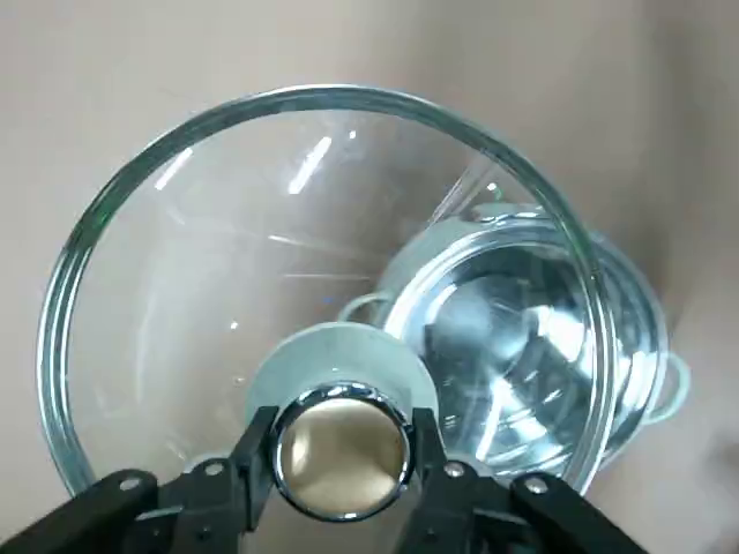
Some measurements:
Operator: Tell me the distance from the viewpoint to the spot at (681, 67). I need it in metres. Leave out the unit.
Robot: 0.453
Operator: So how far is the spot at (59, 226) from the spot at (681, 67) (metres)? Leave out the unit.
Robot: 0.662
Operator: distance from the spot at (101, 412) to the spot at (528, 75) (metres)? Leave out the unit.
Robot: 0.509
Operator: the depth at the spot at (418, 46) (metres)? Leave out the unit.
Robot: 0.443
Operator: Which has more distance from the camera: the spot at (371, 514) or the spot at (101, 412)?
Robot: spot at (101, 412)
